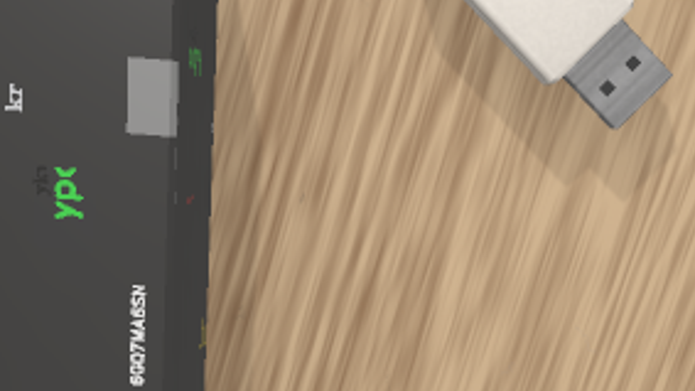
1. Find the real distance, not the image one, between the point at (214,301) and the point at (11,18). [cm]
Estimated: 5 cm.
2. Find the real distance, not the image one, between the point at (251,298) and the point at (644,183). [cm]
Estimated: 7 cm.
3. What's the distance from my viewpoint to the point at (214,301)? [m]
Close to 0.16 m.
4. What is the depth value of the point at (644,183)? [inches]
The camera is 6 in from the point at (644,183).
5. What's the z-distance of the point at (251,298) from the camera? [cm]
About 16 cm.
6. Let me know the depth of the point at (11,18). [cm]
The point at (11,18) sits about 13 cm away.
